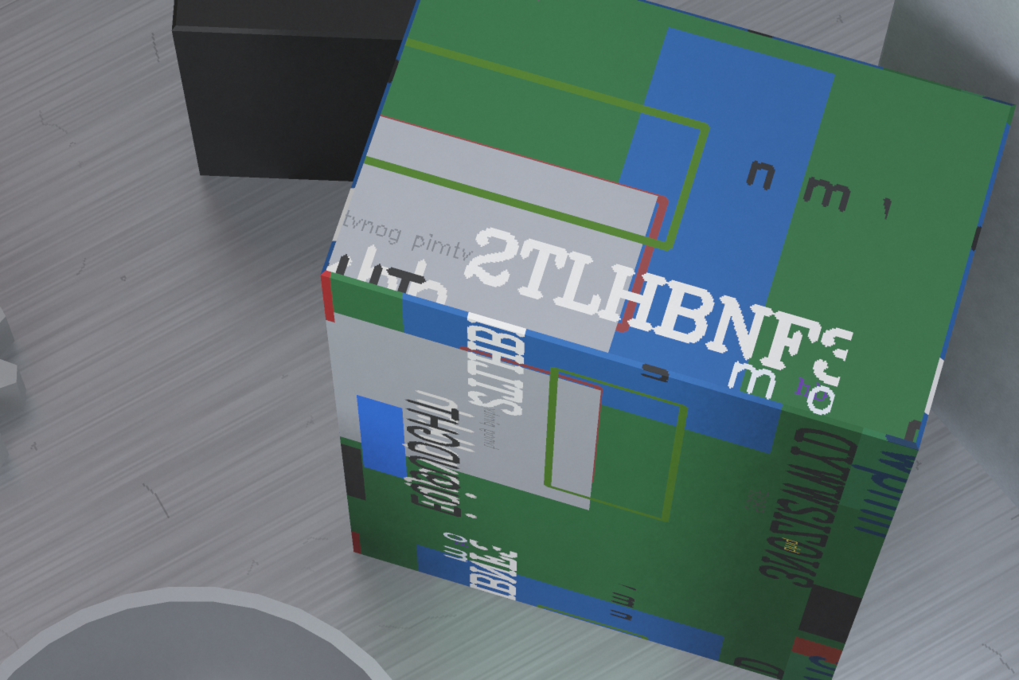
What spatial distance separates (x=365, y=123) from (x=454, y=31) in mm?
137

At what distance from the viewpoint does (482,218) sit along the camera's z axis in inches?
22.92

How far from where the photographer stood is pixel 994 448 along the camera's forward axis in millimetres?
725

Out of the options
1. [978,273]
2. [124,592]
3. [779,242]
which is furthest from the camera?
[124,592]

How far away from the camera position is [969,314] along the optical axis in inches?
27.08

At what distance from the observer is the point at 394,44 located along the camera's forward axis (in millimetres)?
692

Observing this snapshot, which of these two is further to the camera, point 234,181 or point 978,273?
point 234,181

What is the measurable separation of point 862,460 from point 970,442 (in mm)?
158

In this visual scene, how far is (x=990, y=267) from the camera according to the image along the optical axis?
2.172 ft

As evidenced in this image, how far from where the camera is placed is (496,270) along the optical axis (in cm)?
57.9

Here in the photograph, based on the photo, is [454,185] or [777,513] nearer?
[454,185]

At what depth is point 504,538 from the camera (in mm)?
689

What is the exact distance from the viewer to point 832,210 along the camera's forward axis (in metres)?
0.58

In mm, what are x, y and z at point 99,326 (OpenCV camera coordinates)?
(-87, -3, 749)

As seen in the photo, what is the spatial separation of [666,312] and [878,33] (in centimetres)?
21.4

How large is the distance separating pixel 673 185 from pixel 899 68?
0.07 m

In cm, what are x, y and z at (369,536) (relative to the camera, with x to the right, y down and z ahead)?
(-2.8, 4.0, 71.7)
